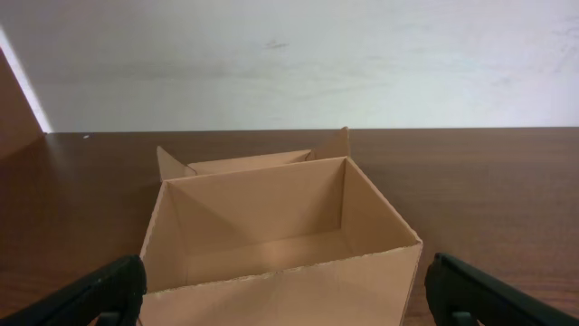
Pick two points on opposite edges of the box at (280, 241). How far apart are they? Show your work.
Physical size ≈ 19.5 cm
Edge pixels: (145, 241), (421, 241)
Apparent size = 421 - 145 = 276 px
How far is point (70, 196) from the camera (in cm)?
44.5
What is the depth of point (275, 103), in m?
0.619
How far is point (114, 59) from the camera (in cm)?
59.3
